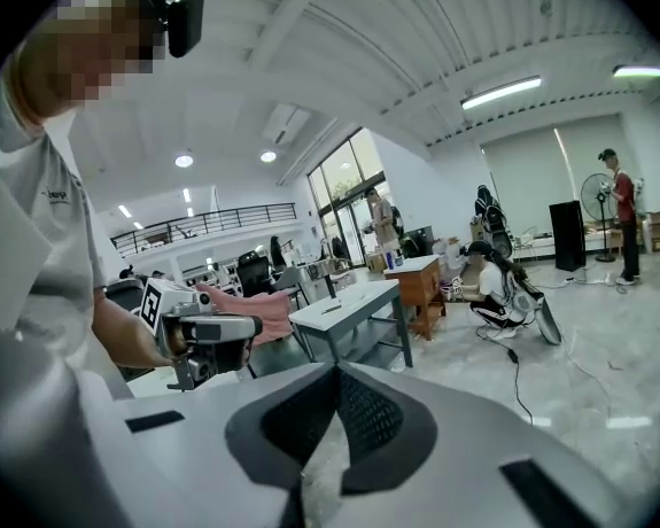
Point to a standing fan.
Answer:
(592, 191)

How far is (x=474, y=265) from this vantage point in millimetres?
3050

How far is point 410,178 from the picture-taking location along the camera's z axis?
3.934m

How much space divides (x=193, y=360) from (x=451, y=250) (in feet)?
13.433

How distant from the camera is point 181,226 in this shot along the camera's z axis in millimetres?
5227

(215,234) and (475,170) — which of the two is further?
(215,234)

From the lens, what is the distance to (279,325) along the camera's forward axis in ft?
4.566

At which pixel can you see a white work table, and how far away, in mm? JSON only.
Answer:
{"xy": [346, 305], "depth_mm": 1020}

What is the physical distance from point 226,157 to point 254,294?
627.7cm

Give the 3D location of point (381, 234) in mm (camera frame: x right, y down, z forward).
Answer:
(766, -442, 2497)

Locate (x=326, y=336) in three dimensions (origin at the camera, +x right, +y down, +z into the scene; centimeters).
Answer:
(-1.9, 36.2, 81.4)

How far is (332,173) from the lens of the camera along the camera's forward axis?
6.237 meters

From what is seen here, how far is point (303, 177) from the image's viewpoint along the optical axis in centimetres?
725.1

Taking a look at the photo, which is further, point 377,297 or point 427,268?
point 427,268

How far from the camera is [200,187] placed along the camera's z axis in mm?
5556

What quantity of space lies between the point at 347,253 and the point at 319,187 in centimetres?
301.1

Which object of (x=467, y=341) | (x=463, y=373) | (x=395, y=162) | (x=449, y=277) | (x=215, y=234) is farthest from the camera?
(x=215, y=234)

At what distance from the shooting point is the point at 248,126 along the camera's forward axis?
4.509 m

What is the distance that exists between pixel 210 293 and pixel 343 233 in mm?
5747
